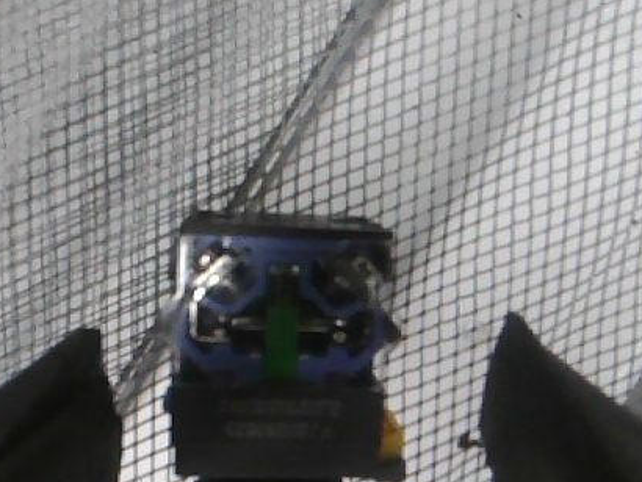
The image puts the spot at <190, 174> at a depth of 22.7 cm.
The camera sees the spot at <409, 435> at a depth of 23.6 cm.
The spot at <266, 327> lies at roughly 12.1 cm from the camera.
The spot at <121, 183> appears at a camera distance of 22.6 cm.
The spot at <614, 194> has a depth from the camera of 23.3 cm.
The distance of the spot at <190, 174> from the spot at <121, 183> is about 2.0 cm.
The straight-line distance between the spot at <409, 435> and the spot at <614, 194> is 9.6 cm.
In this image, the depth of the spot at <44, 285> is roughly 22.8 cm.
